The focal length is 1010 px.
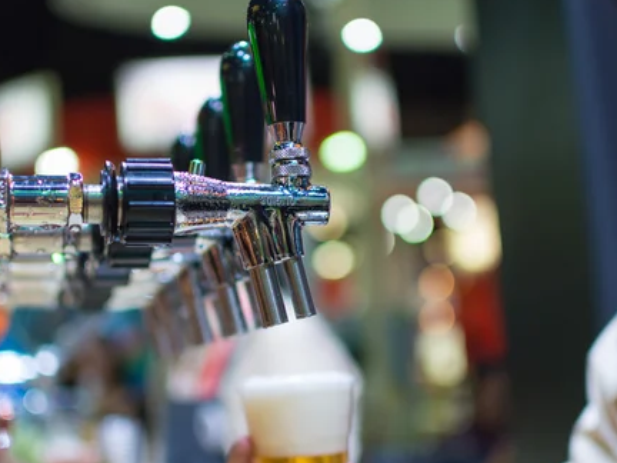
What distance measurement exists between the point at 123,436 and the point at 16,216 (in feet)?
7.13

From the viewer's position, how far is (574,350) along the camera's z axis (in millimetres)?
3125

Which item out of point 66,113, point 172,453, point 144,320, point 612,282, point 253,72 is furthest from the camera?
point 66,113

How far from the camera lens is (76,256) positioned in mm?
1019

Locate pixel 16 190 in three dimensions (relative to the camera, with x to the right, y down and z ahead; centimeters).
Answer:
(-22, -3, 74)

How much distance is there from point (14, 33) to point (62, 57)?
2.94 metres

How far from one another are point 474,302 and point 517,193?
7.06 metres

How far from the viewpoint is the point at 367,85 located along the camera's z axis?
6858 millimetres

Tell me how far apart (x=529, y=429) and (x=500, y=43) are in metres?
1.32

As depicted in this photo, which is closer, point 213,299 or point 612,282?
point 213,299

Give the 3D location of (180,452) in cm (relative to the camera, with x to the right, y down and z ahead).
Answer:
(-45, 78, 355)

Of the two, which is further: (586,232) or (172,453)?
(172,453)

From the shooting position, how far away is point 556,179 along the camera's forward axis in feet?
10.4

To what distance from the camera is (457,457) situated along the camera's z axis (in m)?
5.18

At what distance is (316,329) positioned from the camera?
3137 mm

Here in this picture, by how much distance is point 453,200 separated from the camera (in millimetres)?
11018

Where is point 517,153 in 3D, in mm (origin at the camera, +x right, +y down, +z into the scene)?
(696, -259, 3363)

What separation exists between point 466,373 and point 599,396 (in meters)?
7.66

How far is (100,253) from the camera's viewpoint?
966mm

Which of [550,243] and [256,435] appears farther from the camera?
[550,243]

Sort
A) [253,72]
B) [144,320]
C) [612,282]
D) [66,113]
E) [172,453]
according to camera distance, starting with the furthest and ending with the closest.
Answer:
[66,113]
[172,453]
[612,282]
[144,320]
[253,72]

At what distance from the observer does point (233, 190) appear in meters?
0.78

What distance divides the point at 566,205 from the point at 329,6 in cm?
363
